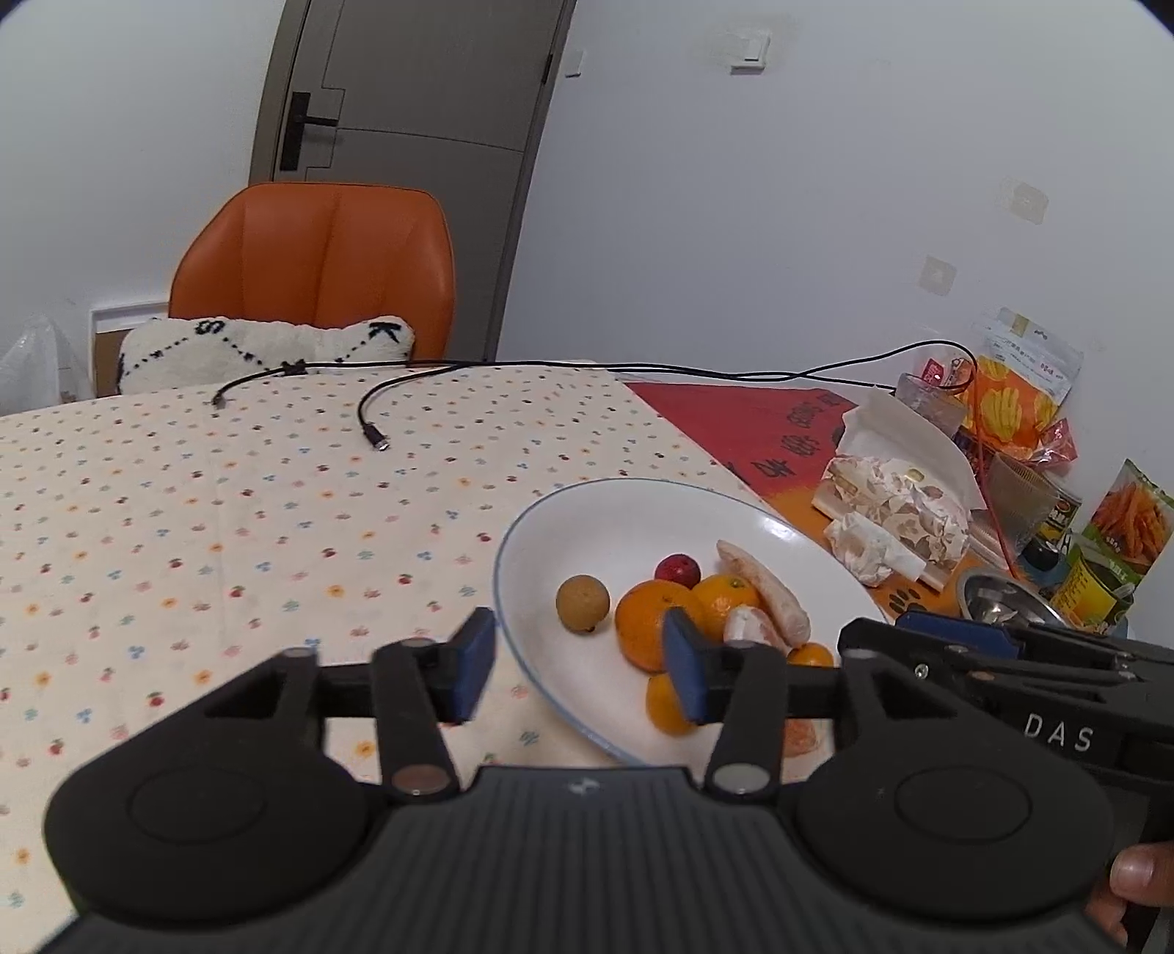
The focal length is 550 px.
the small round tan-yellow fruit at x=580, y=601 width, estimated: 26 millimeters
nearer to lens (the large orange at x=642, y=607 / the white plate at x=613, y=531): the large orange
